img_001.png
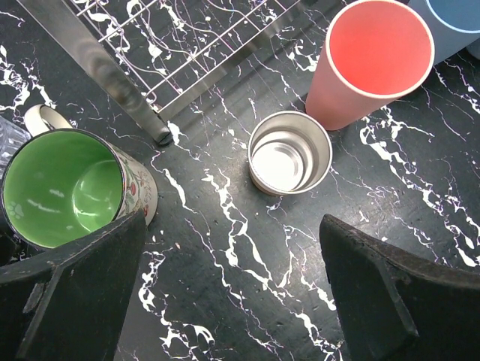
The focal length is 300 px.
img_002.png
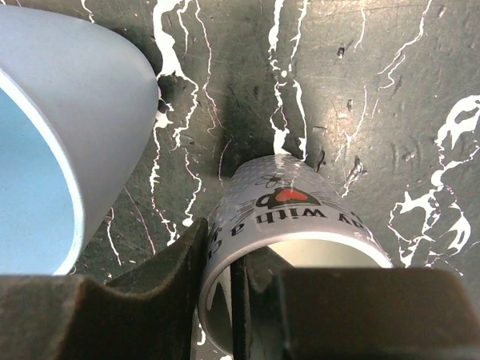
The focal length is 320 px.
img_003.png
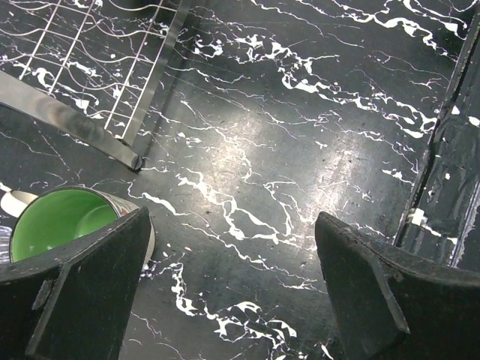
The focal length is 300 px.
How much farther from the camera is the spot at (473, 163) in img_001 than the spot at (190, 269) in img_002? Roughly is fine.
25 centimetres.

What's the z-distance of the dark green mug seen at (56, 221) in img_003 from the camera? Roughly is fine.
31 centimetres.

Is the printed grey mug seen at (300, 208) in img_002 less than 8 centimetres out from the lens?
No.

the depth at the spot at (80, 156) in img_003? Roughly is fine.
38 centimetres.

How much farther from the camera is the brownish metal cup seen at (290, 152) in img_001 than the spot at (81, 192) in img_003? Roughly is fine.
8 centimetres.

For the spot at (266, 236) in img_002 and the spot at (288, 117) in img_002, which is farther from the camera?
The spot at (288, 117) in img_002.

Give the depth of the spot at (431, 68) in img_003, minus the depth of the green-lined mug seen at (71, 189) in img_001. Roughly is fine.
9 centimetres.

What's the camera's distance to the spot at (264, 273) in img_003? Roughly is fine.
36 centimetres.

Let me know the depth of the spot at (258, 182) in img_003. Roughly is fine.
38 centimetres.

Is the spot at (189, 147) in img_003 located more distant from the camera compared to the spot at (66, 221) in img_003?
Yes.

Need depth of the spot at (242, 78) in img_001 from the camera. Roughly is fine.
36 centimetres.

